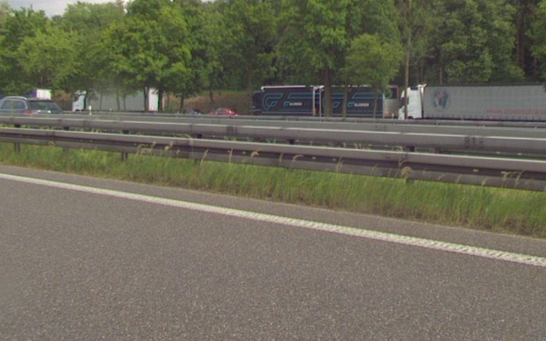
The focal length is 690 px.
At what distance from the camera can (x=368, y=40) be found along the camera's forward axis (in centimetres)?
4059

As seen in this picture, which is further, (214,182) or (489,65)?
(489,65)

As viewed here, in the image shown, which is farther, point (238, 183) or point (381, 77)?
point (381, 77)

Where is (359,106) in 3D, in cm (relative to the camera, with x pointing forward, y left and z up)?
(6648, -842, 605)

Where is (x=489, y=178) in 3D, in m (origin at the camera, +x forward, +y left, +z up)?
(7.38, -2.34, -0.08)

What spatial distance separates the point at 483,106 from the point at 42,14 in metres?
50.1

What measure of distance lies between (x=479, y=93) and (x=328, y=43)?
1884 centimetres

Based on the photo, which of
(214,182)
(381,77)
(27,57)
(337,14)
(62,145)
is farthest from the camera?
(27,57)

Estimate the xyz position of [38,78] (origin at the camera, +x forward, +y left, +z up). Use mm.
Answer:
(77589, 26525, 10198)

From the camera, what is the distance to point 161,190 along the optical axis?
10.6 meters

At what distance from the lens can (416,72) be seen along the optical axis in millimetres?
73890

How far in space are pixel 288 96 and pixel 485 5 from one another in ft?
72.5

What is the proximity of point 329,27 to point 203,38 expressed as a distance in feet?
63.5

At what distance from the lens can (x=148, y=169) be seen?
11.1m

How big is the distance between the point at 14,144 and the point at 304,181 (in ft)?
31.1

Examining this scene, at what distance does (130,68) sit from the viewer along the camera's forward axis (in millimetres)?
57878

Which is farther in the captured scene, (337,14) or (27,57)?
(27,57)

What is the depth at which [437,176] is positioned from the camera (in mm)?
7867

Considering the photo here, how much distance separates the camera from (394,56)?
40.5 metres

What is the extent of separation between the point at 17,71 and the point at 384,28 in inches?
1852

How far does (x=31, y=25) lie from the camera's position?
76.2 meters

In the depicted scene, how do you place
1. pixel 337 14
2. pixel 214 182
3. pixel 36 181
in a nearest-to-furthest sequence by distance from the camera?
pixel 214 182 → pixel 36 181 → pixel 337 14

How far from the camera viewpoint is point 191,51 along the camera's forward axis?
6207 centimetres
